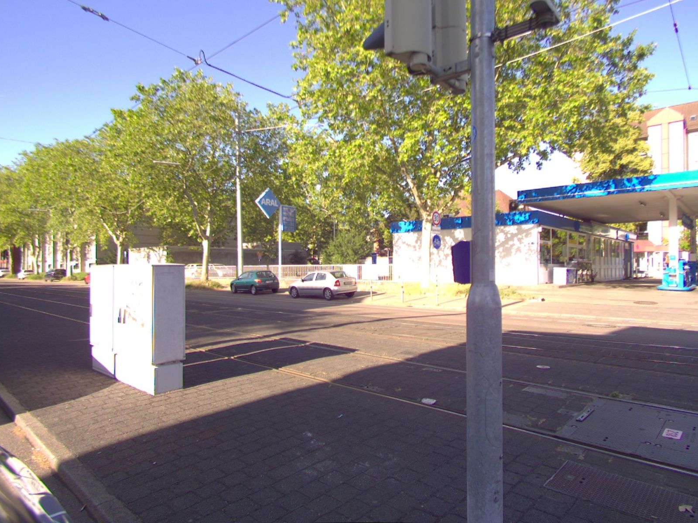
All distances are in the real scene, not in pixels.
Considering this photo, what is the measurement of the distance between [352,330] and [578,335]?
4.56 metres

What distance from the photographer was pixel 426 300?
760 inches

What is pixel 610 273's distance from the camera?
33.6m

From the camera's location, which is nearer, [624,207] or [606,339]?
[606,339]

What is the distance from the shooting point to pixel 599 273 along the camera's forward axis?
31142mm

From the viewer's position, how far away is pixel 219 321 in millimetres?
11276

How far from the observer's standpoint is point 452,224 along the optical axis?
25730 mm

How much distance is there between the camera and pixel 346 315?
12372mm

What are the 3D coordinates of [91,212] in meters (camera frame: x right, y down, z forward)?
(-25.11, -4.66, 43.65)

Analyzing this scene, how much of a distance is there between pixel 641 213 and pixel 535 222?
420 inches

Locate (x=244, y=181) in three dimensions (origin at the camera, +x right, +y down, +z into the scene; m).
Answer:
(-7.60, -5.66, 32.24)

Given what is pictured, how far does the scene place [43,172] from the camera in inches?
1718

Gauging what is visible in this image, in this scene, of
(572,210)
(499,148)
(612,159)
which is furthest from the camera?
(612,159)

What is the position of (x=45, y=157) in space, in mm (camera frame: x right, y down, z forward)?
(-33229, -11125, 49158)

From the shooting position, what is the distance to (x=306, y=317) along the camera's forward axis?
465 inches

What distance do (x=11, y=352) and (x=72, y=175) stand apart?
3691 cm

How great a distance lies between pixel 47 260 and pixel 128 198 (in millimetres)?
59419

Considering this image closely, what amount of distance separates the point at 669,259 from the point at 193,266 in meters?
49.5

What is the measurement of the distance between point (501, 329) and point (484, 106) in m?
8.19

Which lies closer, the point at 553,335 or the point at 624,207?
the point at 553,335

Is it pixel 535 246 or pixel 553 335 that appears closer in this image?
pixel 553 335

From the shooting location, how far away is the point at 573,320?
39.1 ft

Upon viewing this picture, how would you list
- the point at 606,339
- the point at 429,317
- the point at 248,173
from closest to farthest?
the point at 606,339, the point at 429,317, the point at 248,173
